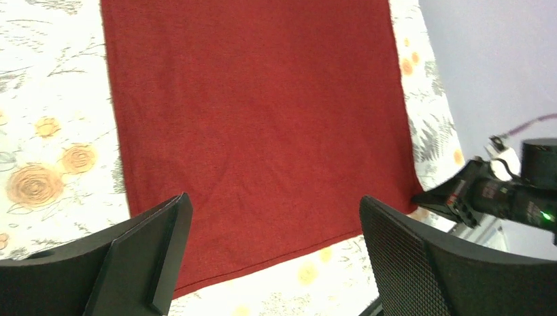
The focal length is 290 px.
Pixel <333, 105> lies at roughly 46.6 centimetres from the camera.
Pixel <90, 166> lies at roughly 28.5 centimetres from the camera.
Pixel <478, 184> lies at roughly 45.4 centimetres from the camera.
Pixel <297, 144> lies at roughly 42.1 centimetres from the camera.
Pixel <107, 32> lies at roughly 30.7 centimetres from the camera.
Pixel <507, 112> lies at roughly 63.2 centimetres from the camera.
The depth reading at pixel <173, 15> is 34.7 centimetres.
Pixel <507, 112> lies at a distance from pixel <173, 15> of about 68.9 centimetres.
